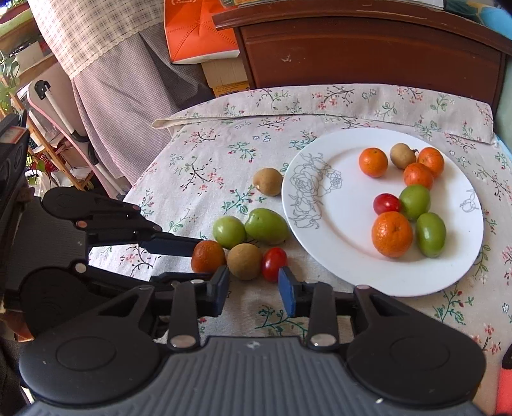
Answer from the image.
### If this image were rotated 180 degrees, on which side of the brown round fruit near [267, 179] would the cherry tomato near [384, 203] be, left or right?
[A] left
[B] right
A

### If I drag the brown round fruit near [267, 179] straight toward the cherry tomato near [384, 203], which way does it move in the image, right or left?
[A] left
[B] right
B

